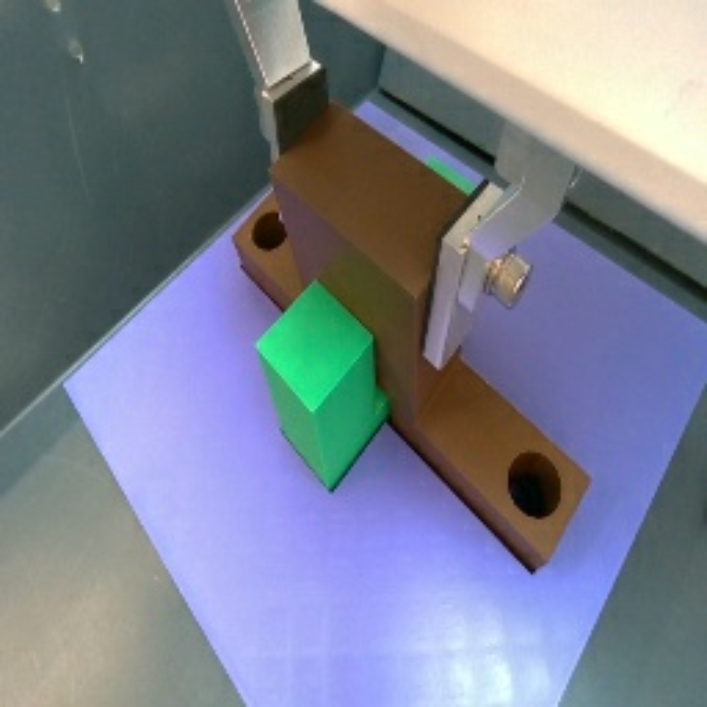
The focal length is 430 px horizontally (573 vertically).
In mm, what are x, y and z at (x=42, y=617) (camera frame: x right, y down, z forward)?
(-155, 102, 219)

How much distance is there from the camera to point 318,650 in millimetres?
158

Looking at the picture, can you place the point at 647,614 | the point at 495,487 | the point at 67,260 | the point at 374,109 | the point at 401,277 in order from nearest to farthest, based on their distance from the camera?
1. the point at 401,277
2. the point at 495,487
3. the point at 647,614
4. the point at 67,260
5. the point at 374,109

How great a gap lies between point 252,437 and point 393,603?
81 millimetres

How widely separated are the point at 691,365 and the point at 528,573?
0.363 ft

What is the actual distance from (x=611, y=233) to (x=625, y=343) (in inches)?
5.01

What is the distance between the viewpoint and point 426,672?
152 millimetres

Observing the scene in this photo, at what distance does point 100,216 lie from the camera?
271mm

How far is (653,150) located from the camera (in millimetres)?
58

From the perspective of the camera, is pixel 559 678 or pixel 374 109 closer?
pixel 559 678

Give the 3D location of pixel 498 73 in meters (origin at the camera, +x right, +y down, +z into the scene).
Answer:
(0.025, -0.034, 0.069)

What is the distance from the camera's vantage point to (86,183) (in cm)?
26.1

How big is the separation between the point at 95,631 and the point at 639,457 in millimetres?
262

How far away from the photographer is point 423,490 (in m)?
0.181

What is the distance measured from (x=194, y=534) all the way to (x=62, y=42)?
0.700 ft

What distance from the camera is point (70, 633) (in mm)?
214

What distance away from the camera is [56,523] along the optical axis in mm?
239

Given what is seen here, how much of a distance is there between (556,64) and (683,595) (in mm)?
227

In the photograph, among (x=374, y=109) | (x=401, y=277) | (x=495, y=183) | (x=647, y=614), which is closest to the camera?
(x=401, y=277)

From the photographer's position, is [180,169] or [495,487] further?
[180,169]

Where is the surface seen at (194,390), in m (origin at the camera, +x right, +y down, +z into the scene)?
(-0.073, 0.014, 0.208)

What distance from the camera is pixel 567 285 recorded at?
0.220 metres

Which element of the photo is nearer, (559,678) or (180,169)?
(559,678)
